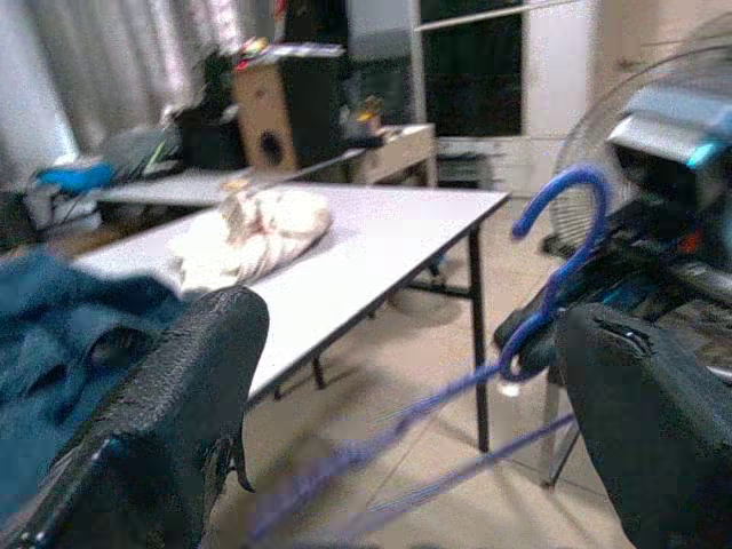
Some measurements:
How far away does the spot at x=262, y=326 sit from the point where this was shot?
About 96 millimetres.
distance the spot at x=262, y=326 and the spot at x=651, y=512
About 74 millimetres.
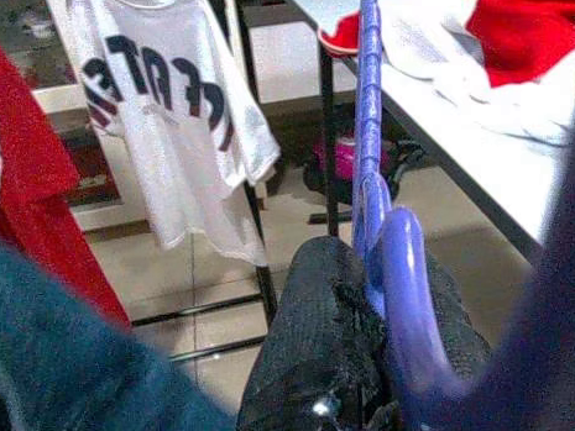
How far away does the spot at x=435, y=98 sit from the point where this was shot?
About 466 millimetres.
distance the spot at x=450, y=73 and the spot at x=334, y=142
About 508 millimetres.
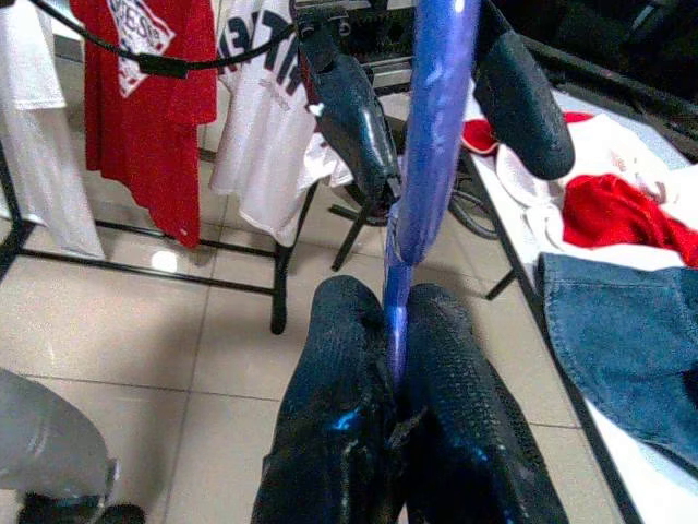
How far away does the spot at x=170, y=319 sit from the point where this was shot?
About 986 millimetres.
distance the spot at x=383, y=153 and the rack near x=194, y=277
About 1009 millimetres.
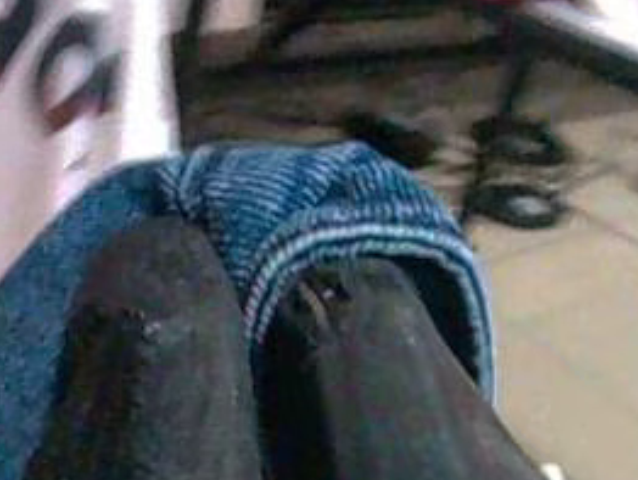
How far away does the denim near x=320, y=203 sit from the point where this was shot?
About 91 millimetres.
distance the spot at x=441, y=437 and the denim near x=320, y=203
About 29 millimetres.
